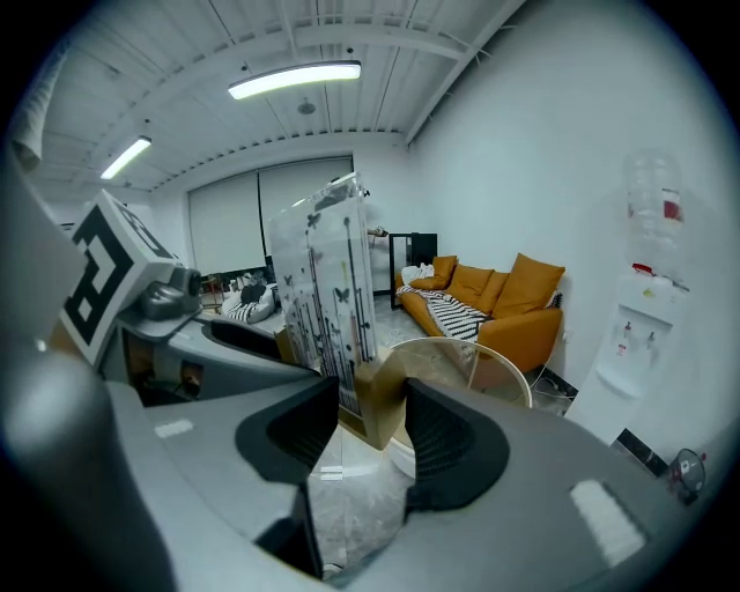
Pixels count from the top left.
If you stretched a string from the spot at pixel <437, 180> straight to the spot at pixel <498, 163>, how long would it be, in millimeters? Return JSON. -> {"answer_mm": 1039}
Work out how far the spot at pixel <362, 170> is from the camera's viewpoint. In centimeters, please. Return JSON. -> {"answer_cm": 245.7}
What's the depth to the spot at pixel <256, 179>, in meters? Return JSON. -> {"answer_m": 2.379}
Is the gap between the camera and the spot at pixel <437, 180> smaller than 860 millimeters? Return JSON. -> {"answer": false}
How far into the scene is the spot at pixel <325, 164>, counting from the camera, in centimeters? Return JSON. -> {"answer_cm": 249.8}
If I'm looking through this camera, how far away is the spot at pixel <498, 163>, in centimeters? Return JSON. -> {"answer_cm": 99.3}
